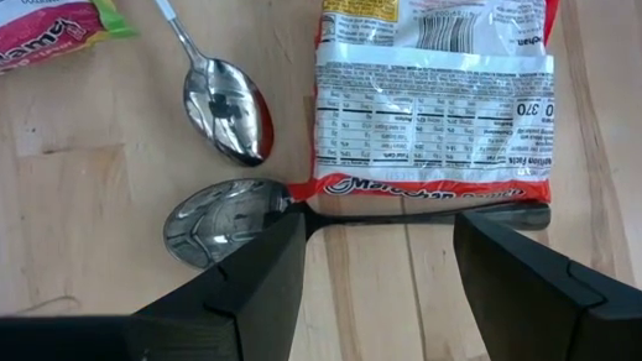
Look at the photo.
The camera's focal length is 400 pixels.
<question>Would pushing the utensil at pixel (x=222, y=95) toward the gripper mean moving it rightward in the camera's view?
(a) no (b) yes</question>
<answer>b</answer>
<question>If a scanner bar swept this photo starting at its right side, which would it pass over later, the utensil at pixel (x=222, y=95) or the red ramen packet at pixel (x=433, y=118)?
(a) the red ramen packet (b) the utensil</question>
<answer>b</answer>
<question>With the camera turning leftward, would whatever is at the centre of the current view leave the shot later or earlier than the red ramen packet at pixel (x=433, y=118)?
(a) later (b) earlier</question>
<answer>a</answer>
